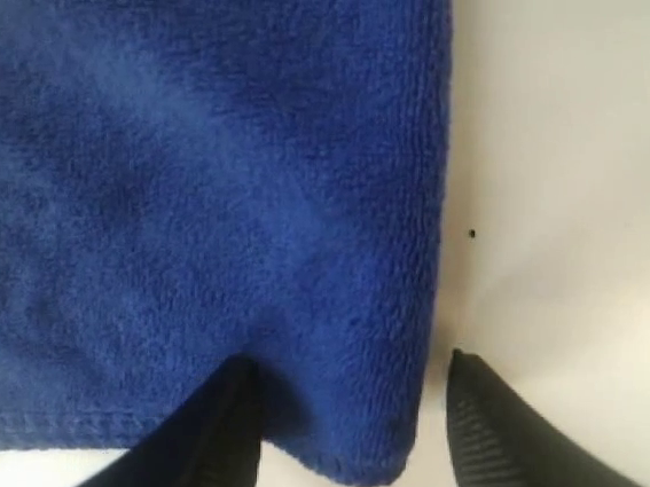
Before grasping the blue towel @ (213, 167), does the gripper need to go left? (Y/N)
Y
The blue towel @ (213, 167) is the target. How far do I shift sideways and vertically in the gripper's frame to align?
left: 2.8 centimetres, up: 4.7 centimetres
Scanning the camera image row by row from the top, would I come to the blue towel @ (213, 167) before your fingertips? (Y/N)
Y
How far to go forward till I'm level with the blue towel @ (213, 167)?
about 1.1 centimetres
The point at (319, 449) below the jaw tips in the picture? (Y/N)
Y
